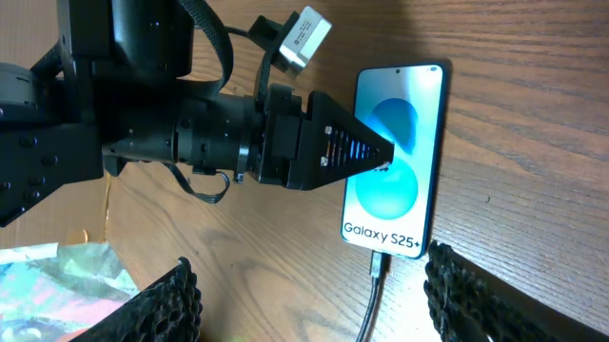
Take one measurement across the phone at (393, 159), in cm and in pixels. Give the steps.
Physical size ≈ 15.7 cm
Edge pixels: (383, 250), (405, 65)
Size in pixels = √((405 - 383)² + (250 - 65)²) = 186 px
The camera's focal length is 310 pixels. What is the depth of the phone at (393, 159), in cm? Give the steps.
Distance from the camera = focal length × physical size / size in pixels = 310 × 15.7 / 186 = 26.2 cm
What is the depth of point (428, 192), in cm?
23.9
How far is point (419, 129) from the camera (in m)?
0.244
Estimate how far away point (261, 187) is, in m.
0.392
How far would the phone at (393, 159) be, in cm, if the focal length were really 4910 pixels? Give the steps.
Distance from the camera = focal length × physical size / size in pixels = 4910 × 15.7 / 186 = 414.4 cm
